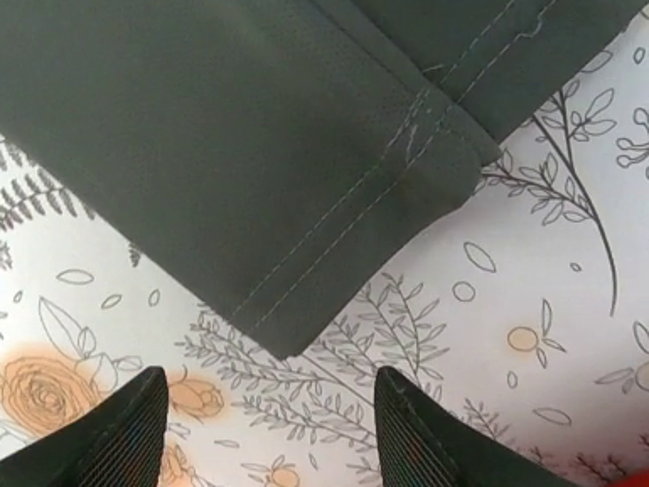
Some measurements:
Weighing point (307, 477) against point (134, 258) for camera distance, the nearer is point (134, 258).
The distance from the camera to point (629, 29) is 15.0 cm.
From the look of it, point (514, 61) is 15.4 cm from the camera.
From the viewpoint of this photo, point (16, 5) is 16.6 cm away.
The camera depth at point (16, 240) is 20.0 cm.
The straight-line distance between point (606, 326) and point (514, 61) is 7.7 cm.
The camera's distance to point (606, 326) comes out to 18.2 cm.
Point (134, 258) lies at a distance from point (16, 240) of about 3.9 cm.
